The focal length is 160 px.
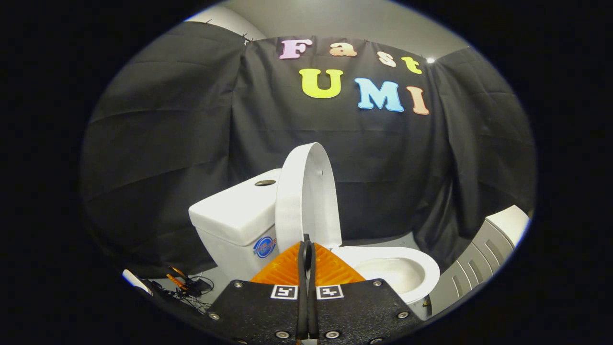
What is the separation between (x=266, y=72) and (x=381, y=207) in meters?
1.532

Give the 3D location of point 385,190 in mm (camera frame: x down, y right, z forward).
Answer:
(104, 561, 1094)

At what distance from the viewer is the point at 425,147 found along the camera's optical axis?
3.419 feet

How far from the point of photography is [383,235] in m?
1.147

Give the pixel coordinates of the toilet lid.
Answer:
(307, 192)

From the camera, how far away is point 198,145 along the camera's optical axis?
0.712 metres

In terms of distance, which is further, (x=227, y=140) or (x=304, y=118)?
(x=304, y=118)

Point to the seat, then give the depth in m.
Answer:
(406,258), 0.399 m

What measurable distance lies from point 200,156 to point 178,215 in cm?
39.8

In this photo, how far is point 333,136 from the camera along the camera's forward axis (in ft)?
3.449

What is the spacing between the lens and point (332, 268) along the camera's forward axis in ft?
0.307

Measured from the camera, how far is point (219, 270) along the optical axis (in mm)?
707

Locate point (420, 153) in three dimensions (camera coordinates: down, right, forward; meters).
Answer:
(-0.244, 0.896, 1.051)

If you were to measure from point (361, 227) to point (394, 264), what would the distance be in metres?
0.729

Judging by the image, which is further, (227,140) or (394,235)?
(394,235)

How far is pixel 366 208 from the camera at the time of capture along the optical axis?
111.0cm

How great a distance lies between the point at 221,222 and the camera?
0.173 m

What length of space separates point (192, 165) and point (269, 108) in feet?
2.201

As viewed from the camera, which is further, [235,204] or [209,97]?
[209,97]

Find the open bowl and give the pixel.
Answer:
(392, 272)

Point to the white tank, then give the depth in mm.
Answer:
[234,211], 200 mm
